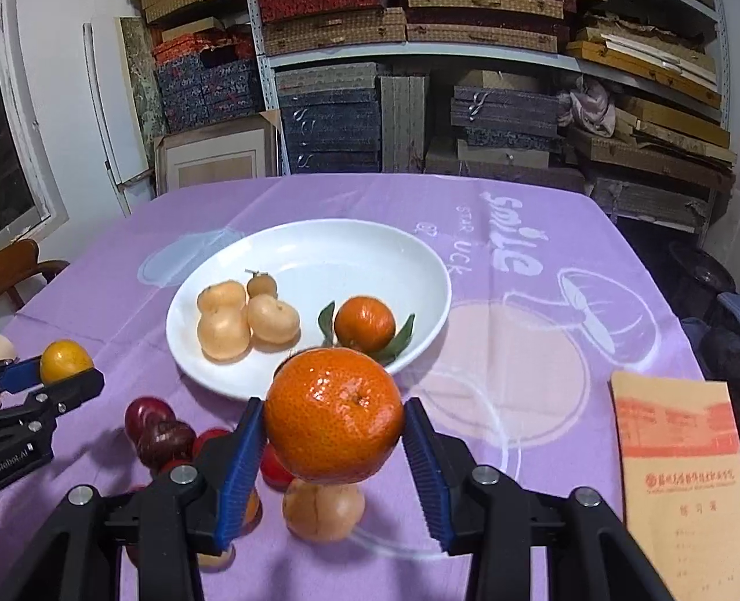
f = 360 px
### Please give distance of the spot at x=265, y=31 from the spot at x=176, y=94. Answer in cm. A rough figure will do. Don't use digits.
Fifty-nine centimetres

### Distance of the spot at x=176, y=94 from the lens? Answer in cm. A rough figure will do. Don't use digits.
One hundred thirty-one centimetres

### How far does the spot at x=379, y=461 lie from the point of view of this shot? Answer in cm. A rough figure will do. Don't use digits.
Eleven centimetres

### Let me know the depth of the spot at x=265, y=31. Answer in cm. A rough figure will do. Don't use digits.
One hundred four centimetres

### Range to the spot at x=86, y=393? Answer in cm. A rough figure will do. Don't use digits.
Fifteen centimetres

### Does the spot at x=500, y=122 appear closer to the camera than the spot at x=353, y=396 in this picture?
No

### Checking: how far is the spot at x=344, y=225 from my camera right now? Answer in cm. A rough figure will do. Don't use digits.
Forty-one centimetres

### How far is the spot at x=379, y=461 away from the spot at x=500, y=122? Answer in cm. A rough figure will do. Don't use digits.
One hundred thirty-two centimetres

